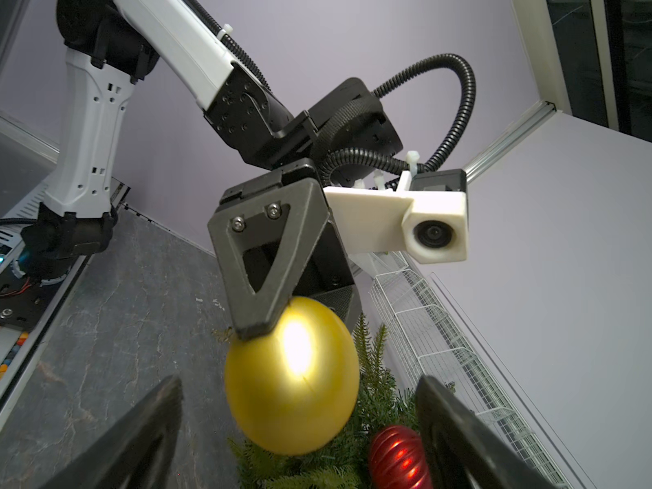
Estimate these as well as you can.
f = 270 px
What would it take, sideways and vertically, for the arm to point at the ribbed red ornament? Round it.
=> right 8 cm, then down 18 cm
In this picture, how far from the camera is the ribbed red ornament? Round it.
=> ~23 cm
